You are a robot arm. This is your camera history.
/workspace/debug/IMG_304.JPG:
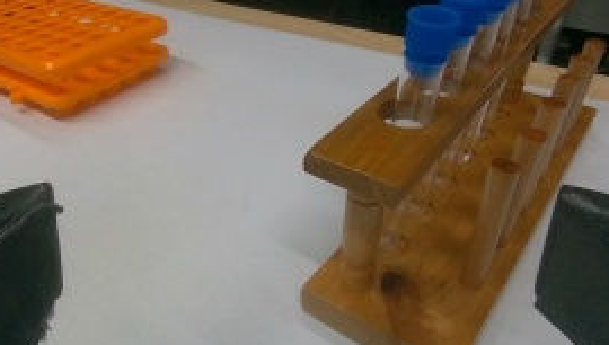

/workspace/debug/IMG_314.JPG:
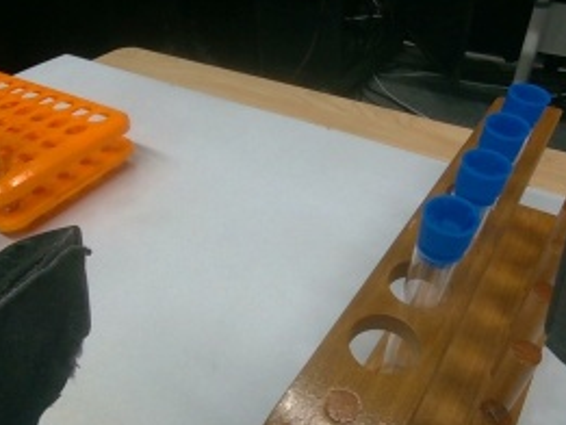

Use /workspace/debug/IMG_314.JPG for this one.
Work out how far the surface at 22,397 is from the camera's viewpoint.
65 mm.

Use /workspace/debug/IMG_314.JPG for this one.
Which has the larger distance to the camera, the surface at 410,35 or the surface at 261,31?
The surface at 410,35.

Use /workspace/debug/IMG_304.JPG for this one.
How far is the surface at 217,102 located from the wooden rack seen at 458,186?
Estimated: 199 mm.

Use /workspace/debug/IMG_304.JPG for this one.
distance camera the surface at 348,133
The surface at 348,133 sits about 178 mm away.

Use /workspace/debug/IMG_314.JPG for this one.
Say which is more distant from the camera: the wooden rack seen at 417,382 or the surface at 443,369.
That's the surface at 443,369.

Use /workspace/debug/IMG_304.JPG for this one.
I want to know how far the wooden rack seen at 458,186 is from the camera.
About 272 mm.

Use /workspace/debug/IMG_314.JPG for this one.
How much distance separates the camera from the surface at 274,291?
283 mm or so.

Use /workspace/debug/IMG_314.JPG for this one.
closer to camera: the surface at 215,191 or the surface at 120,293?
That would be the surface at 120,293.

